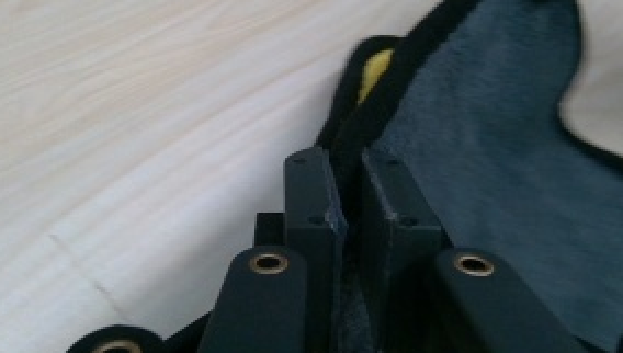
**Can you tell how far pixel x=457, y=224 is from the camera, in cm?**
Roughly 20.4 cm.

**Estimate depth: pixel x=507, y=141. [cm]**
Depth: 22.8 cm.

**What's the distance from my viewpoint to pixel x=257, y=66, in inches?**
Maybe 9.6 in.

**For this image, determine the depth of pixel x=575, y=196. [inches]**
Its depth is about 8.9 in.

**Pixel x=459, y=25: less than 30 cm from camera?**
Yes.

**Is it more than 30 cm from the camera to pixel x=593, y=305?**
No.

